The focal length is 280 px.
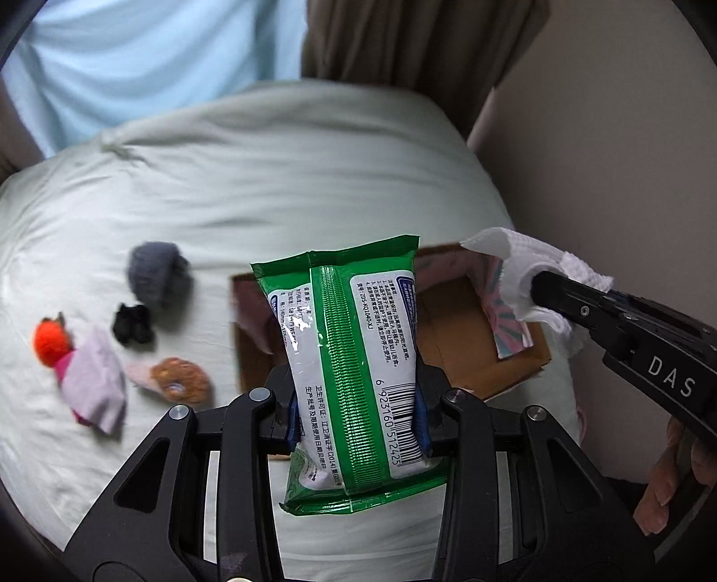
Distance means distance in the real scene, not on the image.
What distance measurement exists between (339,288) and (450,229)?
1.251 feet

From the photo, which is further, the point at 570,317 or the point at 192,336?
the point at 192,336

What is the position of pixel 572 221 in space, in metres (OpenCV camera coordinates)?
(0.476, -0.120, 0.469)

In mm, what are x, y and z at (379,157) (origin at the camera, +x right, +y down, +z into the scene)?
(39, -219, 479)

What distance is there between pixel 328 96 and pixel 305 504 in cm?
62.2

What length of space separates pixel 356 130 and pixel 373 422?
542 millimetres

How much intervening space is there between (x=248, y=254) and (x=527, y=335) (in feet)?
1.230

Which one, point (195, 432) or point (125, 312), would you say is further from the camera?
point (125, 312)

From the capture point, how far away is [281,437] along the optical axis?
2.49 inches

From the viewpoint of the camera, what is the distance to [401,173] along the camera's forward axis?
1.537 feet

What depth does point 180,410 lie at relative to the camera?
0.203ft

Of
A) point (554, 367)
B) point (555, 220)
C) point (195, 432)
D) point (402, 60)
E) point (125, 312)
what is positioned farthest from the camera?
point (402, 60)

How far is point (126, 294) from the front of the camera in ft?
1.001

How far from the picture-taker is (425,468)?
6.8cm

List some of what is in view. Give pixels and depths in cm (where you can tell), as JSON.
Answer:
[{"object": "grey knit hat", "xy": [155, 273], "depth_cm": 26.7}, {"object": "pale green bed", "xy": [269, 179], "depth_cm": 42.4}, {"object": "lilac cloth", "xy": [97, 381]}, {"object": "orange pom toy", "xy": [52, 343]}, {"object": "wall", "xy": [605, 157]}, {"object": "brown plush", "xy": [179, 385], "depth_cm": 24.5}]

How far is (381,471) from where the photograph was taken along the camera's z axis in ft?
0.217

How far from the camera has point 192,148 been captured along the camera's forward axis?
1.433 ft

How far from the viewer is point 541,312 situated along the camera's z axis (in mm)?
114
